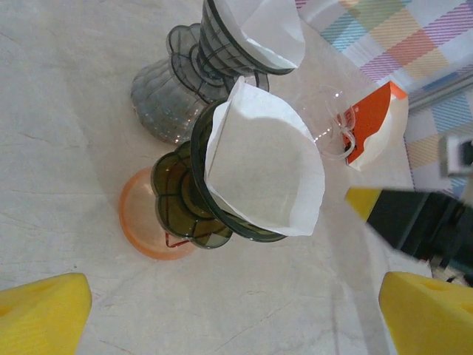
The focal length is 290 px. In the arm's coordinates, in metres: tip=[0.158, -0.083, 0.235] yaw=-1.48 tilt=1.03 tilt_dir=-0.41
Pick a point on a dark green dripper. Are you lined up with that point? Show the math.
Dark green dripper: at (181, 203)
Spot straight below the gripper: (76, 296)
Gap right in the image ≈ 0.049 m
Gap up in the image ≈ 0.071 m
Image right, in the arm's axes = (cos(yaw), sin(yaw)) = (cos(-1.48), sin(-1.48)) = (0.091, -0.996)
Image up, in the arm's axes = (-sin(yaw), cos(yaw)) = (0.996, 0.091)
Move = gap right × image right + gap up × image up = 0.049 × (0.091, -0.996) + 0.071 × (0.996, 0.091) = (0.075, -0.042) m
Goal = tip + move = (0.158, -0.083) + (0.075, -0.042) = (0.233, -0.125) m
Distance to move = √(0.075² + (-0.042)²) = 0.086 m
Lined up (within 0.02 m)? 0.086 ≥ 0.02, so no
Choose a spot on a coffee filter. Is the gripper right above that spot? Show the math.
Coffee filter: at (266, 174)
Spot straight below the gripper: (76, 296)
Gap right in the image ≈ 0.096 m
Gap up in the image ≈ 0.092 m
Image right, in the arm's axes = (cos(yaw), sin(yaw)) = (cos(-1.48), sin(-1.48)) = (0.091, -0.996)
Image up, in the arm's axes = (-sin(yaw), cos(yaw)) = (0.996, 0.091)
Move = gap right × image right + gap up × image up = 0.096 × (0.091, -0.996) + 0.092 × (0.996, 0.091) = (0.100, -0.087) m
Goal = tip + move = (0.158, -0.083) + (0.100, -0.087) = (0.258, -0.170) m
Distance to move = √(0.100² + (-0.087)²) = 0.133 m
Lined up (within 0.02 m)? 0.133 ≥ 0.02, so no
